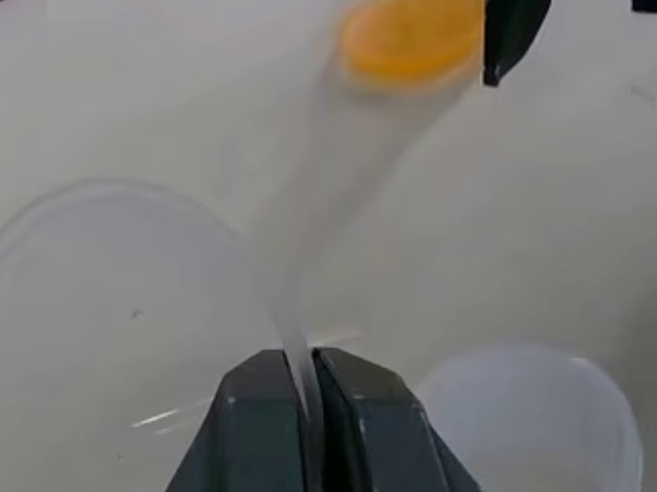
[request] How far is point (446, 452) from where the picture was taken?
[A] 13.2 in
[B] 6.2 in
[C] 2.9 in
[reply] [C] 2.9 in
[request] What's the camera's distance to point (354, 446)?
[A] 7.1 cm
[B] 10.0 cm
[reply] [A] 7.1 cm
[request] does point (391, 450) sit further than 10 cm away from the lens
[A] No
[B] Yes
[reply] [A] No
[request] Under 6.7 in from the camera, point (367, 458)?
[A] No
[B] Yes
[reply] [B] Yes
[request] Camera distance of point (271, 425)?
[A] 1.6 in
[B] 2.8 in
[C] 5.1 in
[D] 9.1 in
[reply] [B] 2.8 in
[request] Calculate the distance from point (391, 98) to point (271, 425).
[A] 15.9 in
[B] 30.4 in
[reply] [A] 15.9 in
